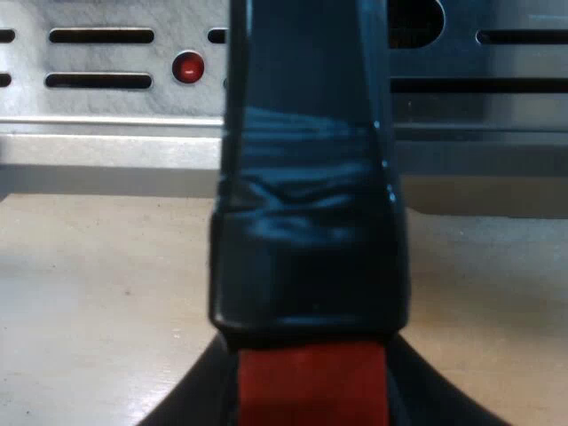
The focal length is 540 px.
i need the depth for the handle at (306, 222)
That's 3.4 inches.
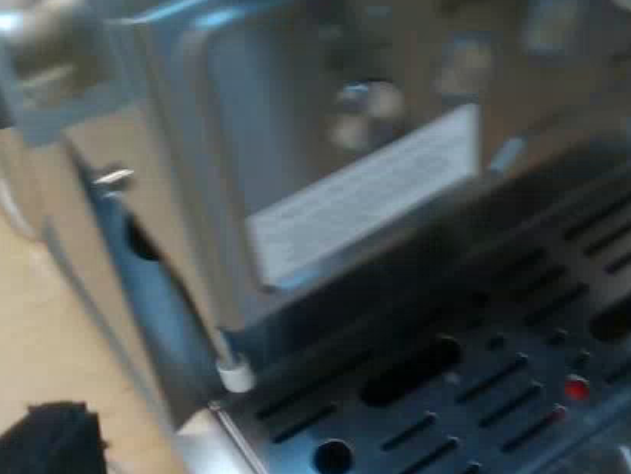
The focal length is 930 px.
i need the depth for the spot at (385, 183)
That's 9.6 inches.
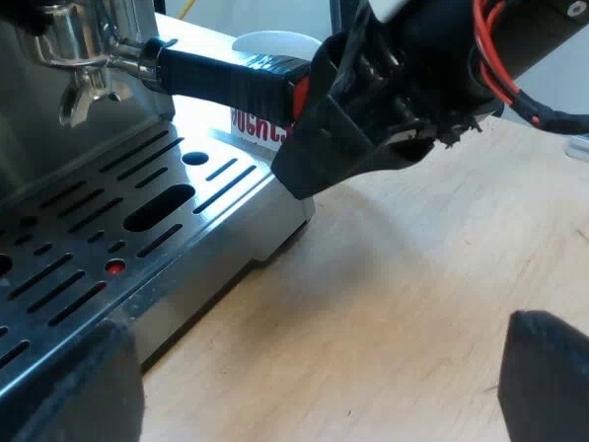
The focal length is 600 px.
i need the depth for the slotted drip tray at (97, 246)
That's 13.5 inches.
